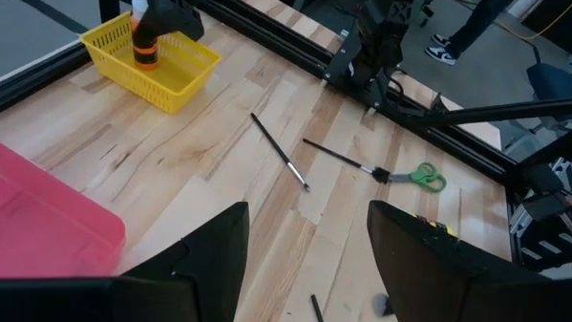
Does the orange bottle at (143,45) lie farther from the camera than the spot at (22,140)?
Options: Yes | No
Yes
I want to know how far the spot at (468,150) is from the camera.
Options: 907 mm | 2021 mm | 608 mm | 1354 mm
608 mm
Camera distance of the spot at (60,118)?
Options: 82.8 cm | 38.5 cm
38.5 cm
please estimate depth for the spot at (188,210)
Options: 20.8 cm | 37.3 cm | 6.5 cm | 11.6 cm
37.3 cm
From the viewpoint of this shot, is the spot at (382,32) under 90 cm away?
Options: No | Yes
Yes
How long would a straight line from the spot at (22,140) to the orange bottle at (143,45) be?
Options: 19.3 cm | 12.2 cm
19.3 cm
